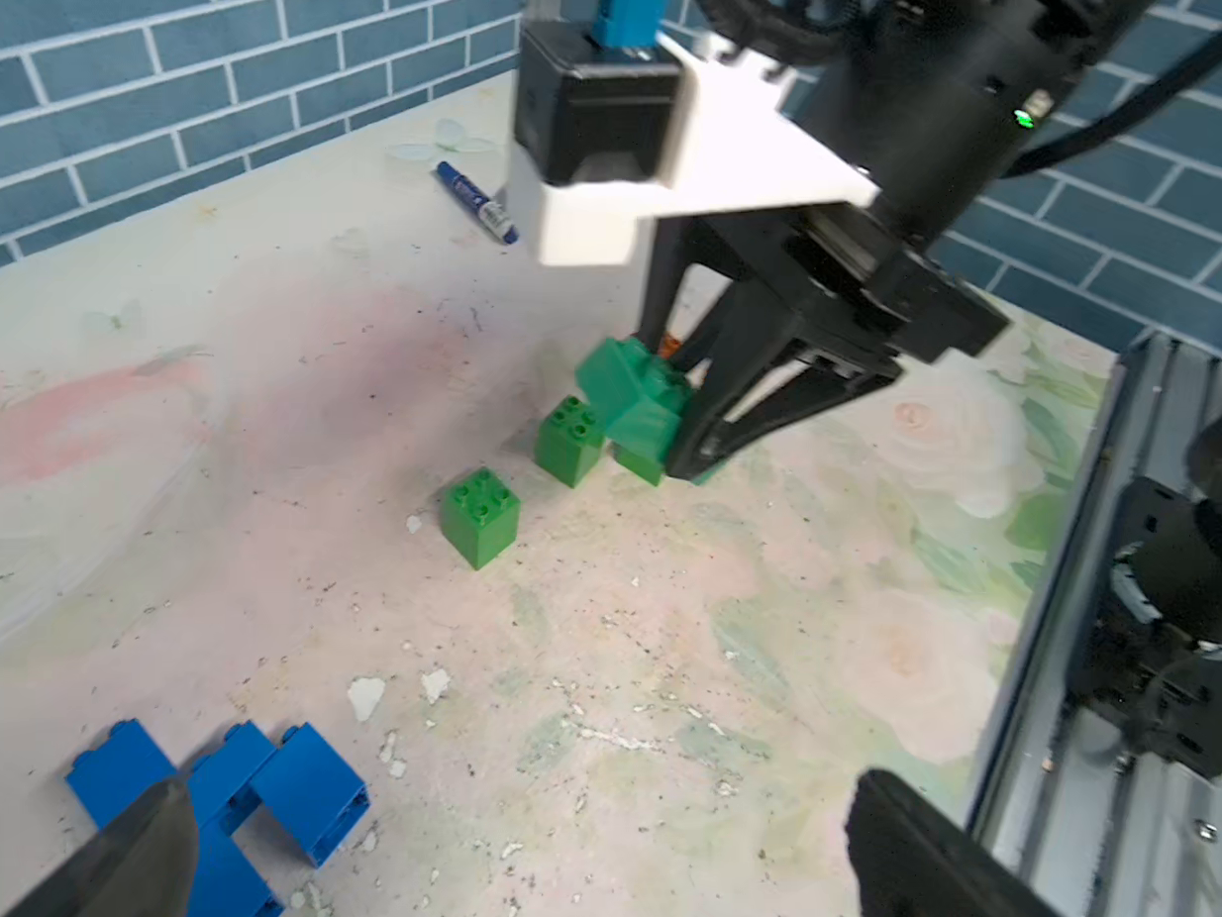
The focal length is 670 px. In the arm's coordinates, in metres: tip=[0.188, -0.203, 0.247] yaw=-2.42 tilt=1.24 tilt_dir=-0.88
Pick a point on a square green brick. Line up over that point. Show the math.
Square green brick: pixel (638, 393)
Going straight down, the gripper lands: below the picture
Gap right in the picture ≈ 0.045 m
Gap up in the picture ≈ 0.132 m
Picture right, in the arm's axes = (cos(yaw), sin(yaw)) = (cos(-2.42), sin(-2.42)) = (-0.751, -0.661)
Picture up, in the arm's axes = (-sin(yaw), cos(yaw)) = (0.661, -0.751)
Move = gap right × picture right + gap up × picture up = 0.045 × (-0.751, -0.661) + 0.132 × (0.661, -0.751) = (0.053, -0.129) m
Target = tip + move = (0.188, -0.203) + (0.053, -0.129) = (0.241, -0.332) m
Distance to move = √(0.053² + (-0.129)²) = 0.139 m
Already lined up (within 0.02 m)? 0.139 ≥ 0.02, so no
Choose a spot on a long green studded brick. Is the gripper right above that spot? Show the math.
Long green studded brick: pixel (479, 504)
Going straight down, the gripper lands: below the picture
Gap right in the picture ≈ -0.005 m
Gap up in the picture ≈ 0.190 m
Picture right, in the arm's axes = (cos(yaw), sin(yaw)) = (cos(-2.42), sin(-2.42)) = (-0.751, -0.661)
Picture up, in the arm's axes = (-sin(yaw), cos(yaw)) = (0.661, -0.751)
Move = gap right × picture right + gap up × picture up = -0.005 × (-0.751, -0.661) + 0.190 × (0.661, -0.751) = (0.129, -0.139) m
Target = tip + move = (0.188, -0.203) + (0.129, -0.139) = (0.317, -0.342) m
Distance to move = √(0.129² + (-0.139)²) = 0.190 m
Lined up (within 0.02 m)? 0.190 ≥ 0.02, so no
